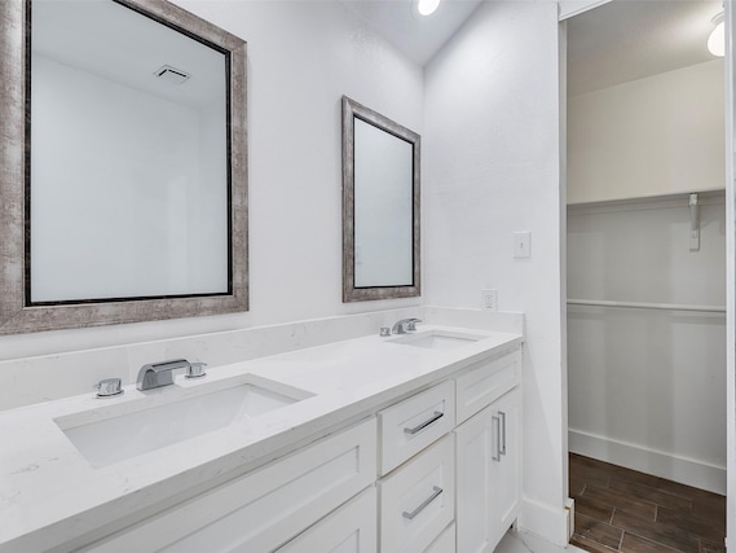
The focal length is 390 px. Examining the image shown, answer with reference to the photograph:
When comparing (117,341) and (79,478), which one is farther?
(117,341)

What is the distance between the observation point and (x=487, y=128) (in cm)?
183

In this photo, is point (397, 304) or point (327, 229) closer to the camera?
point (327, 229)

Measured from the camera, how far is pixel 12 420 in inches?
30.7

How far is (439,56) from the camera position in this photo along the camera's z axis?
201 centimetres

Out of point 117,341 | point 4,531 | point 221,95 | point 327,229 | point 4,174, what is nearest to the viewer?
point 4,531

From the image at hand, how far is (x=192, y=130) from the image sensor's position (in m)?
1.15

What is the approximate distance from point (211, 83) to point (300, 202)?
18.2 inches

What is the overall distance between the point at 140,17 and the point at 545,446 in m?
2.05

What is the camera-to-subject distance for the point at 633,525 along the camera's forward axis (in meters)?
1.69

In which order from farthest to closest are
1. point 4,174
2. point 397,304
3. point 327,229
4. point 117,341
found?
point 397,304, point 327,229, point 117,341, point 4,174

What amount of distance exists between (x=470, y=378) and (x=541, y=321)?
22.0 inches

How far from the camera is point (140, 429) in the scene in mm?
895

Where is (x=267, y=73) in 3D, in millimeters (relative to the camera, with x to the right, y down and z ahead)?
(-342, -692, 1339)

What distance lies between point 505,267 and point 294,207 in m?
0.98

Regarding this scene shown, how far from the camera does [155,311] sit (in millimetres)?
1062

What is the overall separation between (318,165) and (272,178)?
235 millimetres

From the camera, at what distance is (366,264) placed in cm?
174

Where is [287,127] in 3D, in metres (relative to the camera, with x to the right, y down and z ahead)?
(-0.28, -0.53, 1.40)

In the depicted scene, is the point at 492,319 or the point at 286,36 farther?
the point at 492,319

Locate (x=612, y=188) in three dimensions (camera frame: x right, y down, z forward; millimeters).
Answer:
(1364, -490, 2147)

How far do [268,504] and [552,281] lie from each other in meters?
1.39

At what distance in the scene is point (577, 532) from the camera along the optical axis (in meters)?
1.66
